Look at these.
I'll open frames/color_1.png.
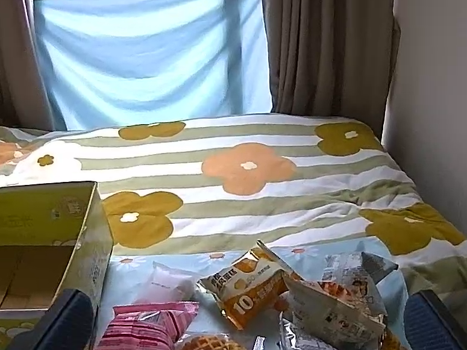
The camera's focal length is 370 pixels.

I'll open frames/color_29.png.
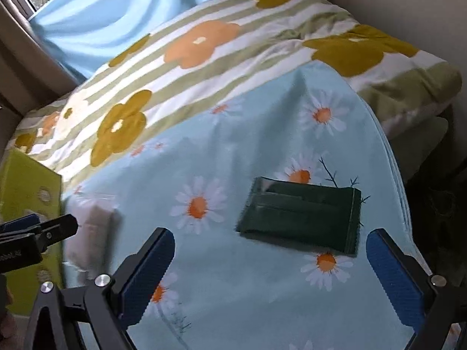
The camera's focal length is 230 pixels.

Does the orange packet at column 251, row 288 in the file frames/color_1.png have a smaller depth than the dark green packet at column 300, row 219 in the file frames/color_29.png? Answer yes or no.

no

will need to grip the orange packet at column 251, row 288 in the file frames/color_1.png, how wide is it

10.5 cm

